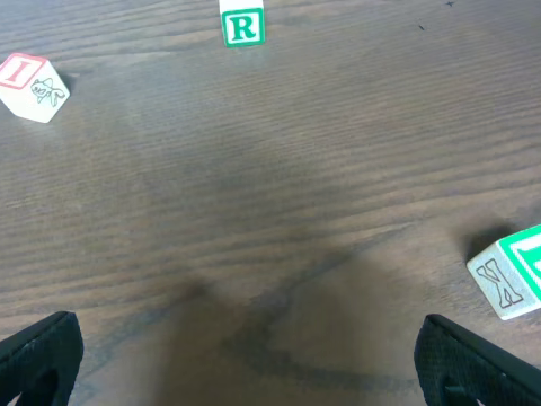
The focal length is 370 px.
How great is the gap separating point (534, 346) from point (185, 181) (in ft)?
0.63

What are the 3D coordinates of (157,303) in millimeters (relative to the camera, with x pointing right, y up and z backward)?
(-57, -51, -181)

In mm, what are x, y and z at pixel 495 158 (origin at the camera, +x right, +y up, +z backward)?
(129, 26, -219)

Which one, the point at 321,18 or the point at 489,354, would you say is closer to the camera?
the point at 489,354

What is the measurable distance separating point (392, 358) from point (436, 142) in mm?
128

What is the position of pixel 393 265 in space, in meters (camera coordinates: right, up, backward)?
(0.062, -0.032, -0.190)

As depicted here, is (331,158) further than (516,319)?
Yes

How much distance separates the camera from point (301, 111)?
240mm

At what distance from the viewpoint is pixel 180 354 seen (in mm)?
170

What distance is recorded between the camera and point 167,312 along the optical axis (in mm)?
179

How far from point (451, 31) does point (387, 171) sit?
0.451 ft

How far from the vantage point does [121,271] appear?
19.0 cm

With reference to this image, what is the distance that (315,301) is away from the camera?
181 mm

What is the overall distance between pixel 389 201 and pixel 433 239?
0.03 meters

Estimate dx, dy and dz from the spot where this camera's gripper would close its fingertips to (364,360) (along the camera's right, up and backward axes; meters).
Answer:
(0.050, -0.037, -0.073)

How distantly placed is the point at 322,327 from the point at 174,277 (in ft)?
0.26

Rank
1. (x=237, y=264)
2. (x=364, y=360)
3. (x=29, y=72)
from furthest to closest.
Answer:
(x=29, y=72), (x=237, y=264), (x=364, y=360)

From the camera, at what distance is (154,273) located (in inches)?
7.44

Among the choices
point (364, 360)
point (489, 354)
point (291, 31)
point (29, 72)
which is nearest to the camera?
point (489, 354)

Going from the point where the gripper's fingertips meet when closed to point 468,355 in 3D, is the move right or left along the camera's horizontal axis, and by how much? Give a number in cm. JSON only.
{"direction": "right", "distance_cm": 4.8}

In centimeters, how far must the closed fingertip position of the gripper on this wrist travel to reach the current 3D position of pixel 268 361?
8.3

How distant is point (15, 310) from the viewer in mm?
180

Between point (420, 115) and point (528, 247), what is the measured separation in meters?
0.11

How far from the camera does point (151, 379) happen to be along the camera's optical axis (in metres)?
0.17

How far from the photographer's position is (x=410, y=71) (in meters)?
0.26

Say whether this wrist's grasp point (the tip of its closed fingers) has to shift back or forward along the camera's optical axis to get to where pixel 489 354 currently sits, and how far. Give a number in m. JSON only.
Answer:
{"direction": "back", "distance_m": 0.021}

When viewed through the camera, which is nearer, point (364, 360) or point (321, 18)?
point (364, 360)
